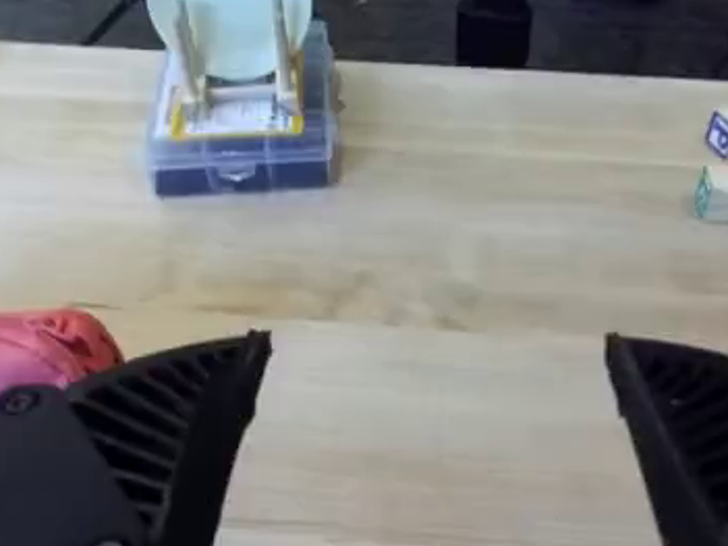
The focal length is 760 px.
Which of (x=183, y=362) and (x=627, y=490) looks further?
(x=627, y=490)

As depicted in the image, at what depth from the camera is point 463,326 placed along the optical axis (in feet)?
1.508

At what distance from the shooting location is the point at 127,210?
55.4 centimetres

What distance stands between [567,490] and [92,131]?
1.510 ft

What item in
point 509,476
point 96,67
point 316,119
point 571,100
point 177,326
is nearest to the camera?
point 509,476

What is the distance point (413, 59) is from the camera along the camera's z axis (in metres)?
2.437

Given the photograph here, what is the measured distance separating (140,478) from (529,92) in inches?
22.95

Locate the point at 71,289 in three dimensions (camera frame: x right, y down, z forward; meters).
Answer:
(-0.184, 0.011, 0.499)

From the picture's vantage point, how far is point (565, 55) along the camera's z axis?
2.436 m

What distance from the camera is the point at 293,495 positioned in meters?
0.387

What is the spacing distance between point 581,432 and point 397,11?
8.136ft

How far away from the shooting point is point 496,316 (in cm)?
46.4

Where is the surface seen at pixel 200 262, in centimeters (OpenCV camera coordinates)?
(-10.7, -0.7, 51.1)

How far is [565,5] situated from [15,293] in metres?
2.576

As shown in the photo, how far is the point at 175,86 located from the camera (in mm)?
599

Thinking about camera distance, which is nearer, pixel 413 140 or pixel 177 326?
pixel 177 326

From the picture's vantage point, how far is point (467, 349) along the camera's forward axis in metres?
0.448

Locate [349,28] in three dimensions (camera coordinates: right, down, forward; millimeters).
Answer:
(-45, -832, 2598)

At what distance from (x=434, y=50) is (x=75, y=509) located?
2.485 metres

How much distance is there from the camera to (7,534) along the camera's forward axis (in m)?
0.115

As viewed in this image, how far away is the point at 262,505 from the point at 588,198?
1.038 ft

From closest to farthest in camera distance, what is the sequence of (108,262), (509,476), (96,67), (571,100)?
(509,476)
(108,262)
(571,100)
(96,67)
